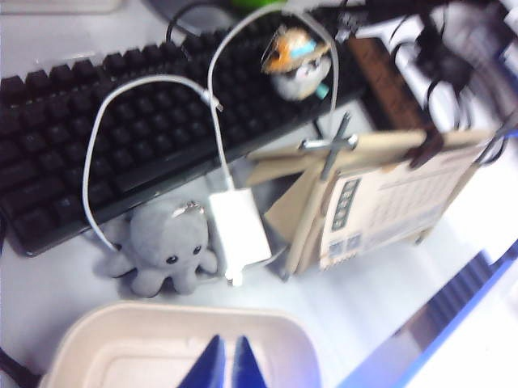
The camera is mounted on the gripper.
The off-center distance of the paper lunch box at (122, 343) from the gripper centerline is 10.0 centimetres left.
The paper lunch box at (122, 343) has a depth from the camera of 27.8 centimetres.
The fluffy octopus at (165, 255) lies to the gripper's left.
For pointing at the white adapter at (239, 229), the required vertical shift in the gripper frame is down.
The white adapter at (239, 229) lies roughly 22.6 centimetres from the fingertips.
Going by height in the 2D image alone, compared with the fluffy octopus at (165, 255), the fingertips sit lower.
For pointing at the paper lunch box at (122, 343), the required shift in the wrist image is down.
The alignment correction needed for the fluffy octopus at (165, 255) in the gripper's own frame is 6.5 centimetres left and 8.9 centimetres down.
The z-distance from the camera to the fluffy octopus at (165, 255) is 26.7 centimetres.
